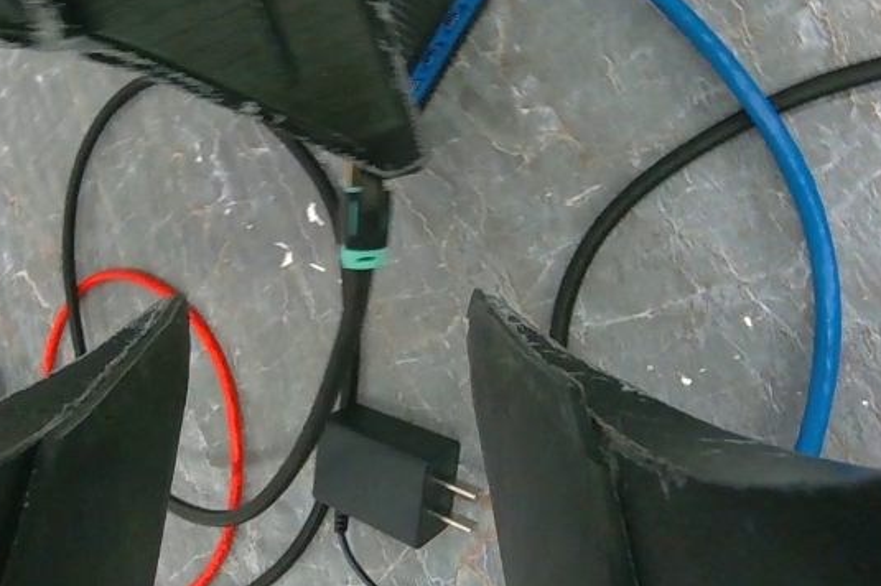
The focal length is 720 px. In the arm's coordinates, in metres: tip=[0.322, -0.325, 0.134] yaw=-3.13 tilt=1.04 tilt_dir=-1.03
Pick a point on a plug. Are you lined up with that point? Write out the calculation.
Plug: pixel (384, 460)
Where the gripper would land, going straight down: (563, 267)
Gap right in the image: about -0.057 m
Gap up in the image: about -0.073 m
Image right, in the arm's axes = (cos(yaw), sin(yaw)) = (cos(-3.13), sin(-3.13)) = (-1.000, -0.012)
Image up, in the arm's axes = (-sin(yaw), cos(yaw)) = (0.012, -1.000)
Move = gap right * image right + gap up * image up = -0.057 * (-1.000, -0.012) + (-0.073) * (0.012, -1.000) = (0.056, 0.074) m
New position = tip + move = (0.322, -0.325) + (0.056, 0.074) = (0.378, -0.251) m
Length of the move = sqrt(0.056^2 + 0.074^2) = 0.093 m
Lined up (within 0.02 m)? 0.093 >= 0.02, so no
